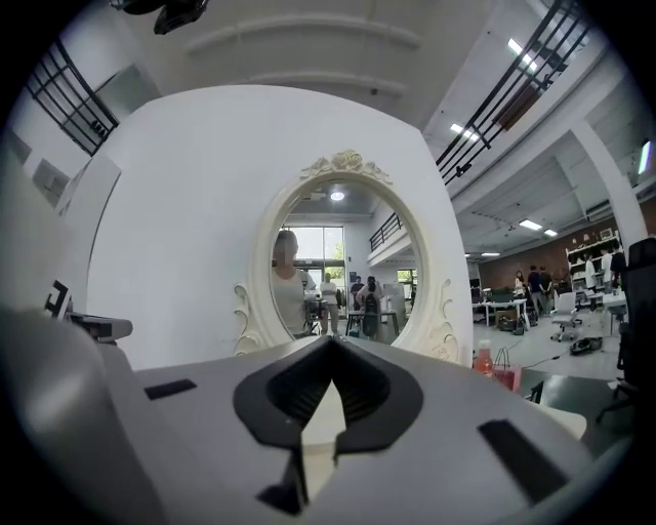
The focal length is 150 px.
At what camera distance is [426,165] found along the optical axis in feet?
1.910

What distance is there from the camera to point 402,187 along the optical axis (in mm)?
477

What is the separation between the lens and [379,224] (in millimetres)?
498

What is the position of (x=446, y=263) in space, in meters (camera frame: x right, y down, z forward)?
(0.386, 0.005, 0.444)

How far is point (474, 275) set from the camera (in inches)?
182.63

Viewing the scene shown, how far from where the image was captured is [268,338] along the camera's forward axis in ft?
1.091

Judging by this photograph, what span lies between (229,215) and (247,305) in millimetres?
299

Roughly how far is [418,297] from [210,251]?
0.651m

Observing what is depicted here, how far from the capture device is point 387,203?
50.2 centimetres

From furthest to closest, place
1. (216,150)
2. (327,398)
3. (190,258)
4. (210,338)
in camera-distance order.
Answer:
(216,150) > (190,258) > (210,338) > (327,398)

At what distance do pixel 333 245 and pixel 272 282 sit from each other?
0.211 m

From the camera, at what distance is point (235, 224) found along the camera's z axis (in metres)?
0.438

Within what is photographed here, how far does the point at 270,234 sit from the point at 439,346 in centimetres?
58.1

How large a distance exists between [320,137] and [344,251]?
1.612 ft

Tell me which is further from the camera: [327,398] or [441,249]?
[441,249]

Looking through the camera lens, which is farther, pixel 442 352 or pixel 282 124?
pixel 282 124

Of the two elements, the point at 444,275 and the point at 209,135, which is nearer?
the point at 444,275

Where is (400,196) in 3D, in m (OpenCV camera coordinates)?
(0.230, -0.213, 0.460)

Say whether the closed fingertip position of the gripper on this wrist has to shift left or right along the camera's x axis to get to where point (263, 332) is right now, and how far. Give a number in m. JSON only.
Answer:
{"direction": "left", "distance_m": 0.151}

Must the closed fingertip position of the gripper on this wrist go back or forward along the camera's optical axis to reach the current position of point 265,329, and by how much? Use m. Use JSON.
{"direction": "forward", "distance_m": 0.230}

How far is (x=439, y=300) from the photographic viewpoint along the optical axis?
0.396 m

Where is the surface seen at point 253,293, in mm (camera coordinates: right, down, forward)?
(-186, 79, 353)

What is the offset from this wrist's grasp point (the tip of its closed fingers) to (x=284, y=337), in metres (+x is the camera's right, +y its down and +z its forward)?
(-0.101, 0.129, 0.233)

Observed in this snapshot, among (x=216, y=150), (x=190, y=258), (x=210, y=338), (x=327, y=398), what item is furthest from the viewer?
(x=216, y=150)

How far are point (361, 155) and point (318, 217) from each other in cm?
26.2

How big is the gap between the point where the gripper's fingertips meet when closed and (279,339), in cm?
28.4

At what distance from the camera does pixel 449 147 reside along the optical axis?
7.749 feet
